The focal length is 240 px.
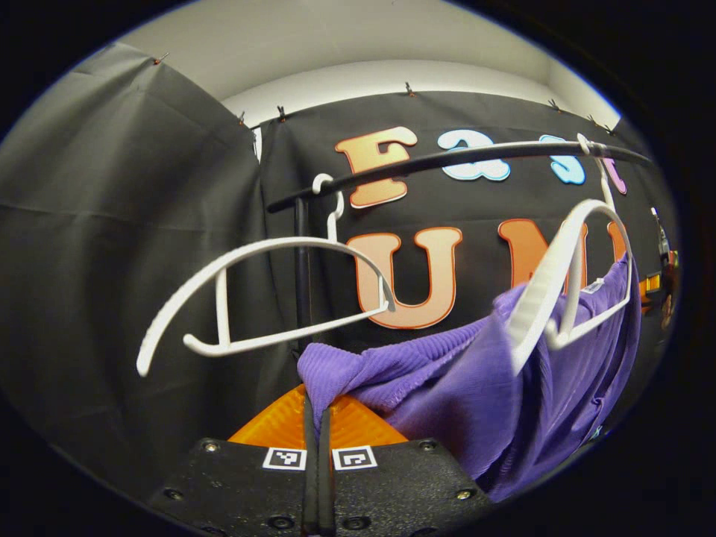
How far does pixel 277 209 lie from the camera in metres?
0.282

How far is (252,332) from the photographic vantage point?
53.4 centimetres

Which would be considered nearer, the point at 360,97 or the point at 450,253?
the point at 450,253

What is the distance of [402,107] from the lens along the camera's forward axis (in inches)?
26.81

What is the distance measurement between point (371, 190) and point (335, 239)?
1.484ft

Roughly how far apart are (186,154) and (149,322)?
17.96 inches

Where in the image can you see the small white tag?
(593, 286)

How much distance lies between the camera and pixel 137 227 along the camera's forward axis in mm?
277

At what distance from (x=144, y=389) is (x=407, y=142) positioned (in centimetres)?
96.0

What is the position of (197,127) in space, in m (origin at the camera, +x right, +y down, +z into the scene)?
(-0.427, -0.466, 0.443)

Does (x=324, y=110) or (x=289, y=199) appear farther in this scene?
(x=324, y=110)

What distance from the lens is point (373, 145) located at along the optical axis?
0.680 m

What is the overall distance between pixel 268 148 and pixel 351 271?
637mm

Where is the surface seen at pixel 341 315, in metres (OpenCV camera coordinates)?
(-0.046, 0.162, 0.705)

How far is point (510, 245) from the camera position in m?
0.540

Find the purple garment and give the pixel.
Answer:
(476, 387)

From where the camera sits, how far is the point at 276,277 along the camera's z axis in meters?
0.679

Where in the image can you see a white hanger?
(559, 291)

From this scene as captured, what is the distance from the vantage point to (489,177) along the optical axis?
57.3cm

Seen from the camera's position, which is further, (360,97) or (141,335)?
(360,97)
